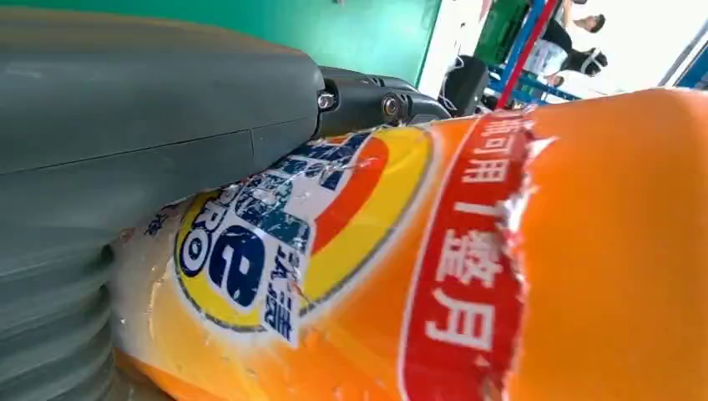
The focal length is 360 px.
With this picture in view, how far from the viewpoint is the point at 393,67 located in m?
0.658

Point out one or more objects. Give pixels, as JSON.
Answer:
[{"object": "bottle", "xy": [501, 251]}]
